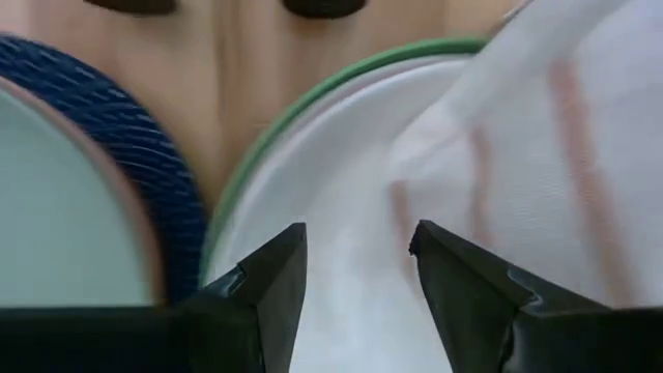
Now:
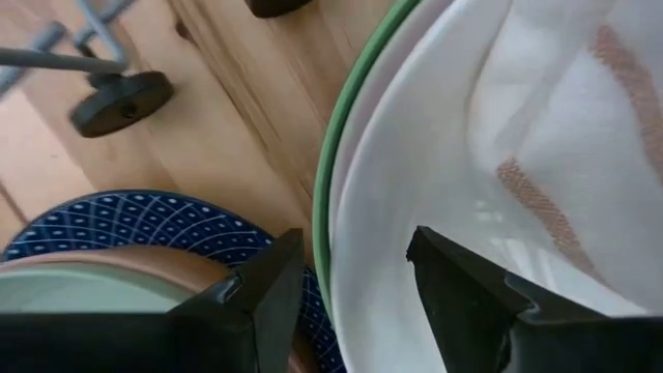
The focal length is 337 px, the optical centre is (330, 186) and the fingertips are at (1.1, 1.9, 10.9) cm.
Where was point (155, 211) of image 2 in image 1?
[91, 92]
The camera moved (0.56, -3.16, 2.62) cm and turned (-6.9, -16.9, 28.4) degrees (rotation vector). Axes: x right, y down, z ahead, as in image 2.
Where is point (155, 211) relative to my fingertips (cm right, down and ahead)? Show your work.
In image 1: (91, 92)
Lens distortion: small
Corrected for the turn = (91, 92) rotated by (6.9, 16.9, -28.4) degrees = (190, 154)
Shift in y = 154 - 211 = -57 px
Pixels from centre = 154 - 186 = -32 px
Depth = (focal length * move down - pixels from centre * move ahead) / shift = (337 * (-3.16) - (-32) * 2.62) / (-57) = (-1064.92 - (-83.84)) / (-57) = -981.08 / (-57) = 17.2 cm
Right of the camera = (x - centre x) * depth / focal length = (155 - 330) * 17.2 / 337 = -8.9 cm
Down from the camera = (y - centre y) * depth / focal length = (211 - 186) * 17.2 / 337 = 1.3 cm
Offset = (right, down, depth) - fingertips = (-8.9, 1.3, 17.2) - (1.1, 1.9, 10.9) = (-10.0, -0.6, 6.3) cm
Between the fingers? no
